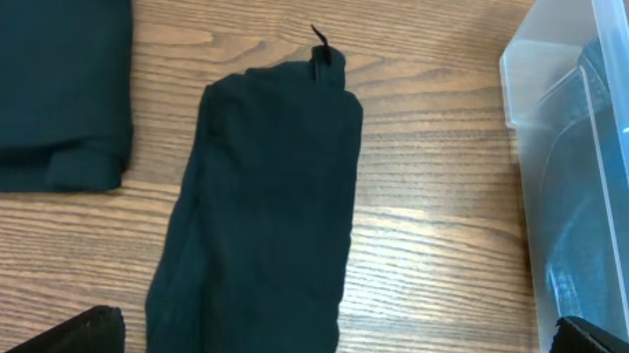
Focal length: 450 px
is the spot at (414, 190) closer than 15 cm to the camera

No

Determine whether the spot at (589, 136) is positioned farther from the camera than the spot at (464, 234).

No

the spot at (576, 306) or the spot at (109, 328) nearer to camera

The spot at (109, 328)

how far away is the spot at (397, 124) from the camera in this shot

About 32.8 cm

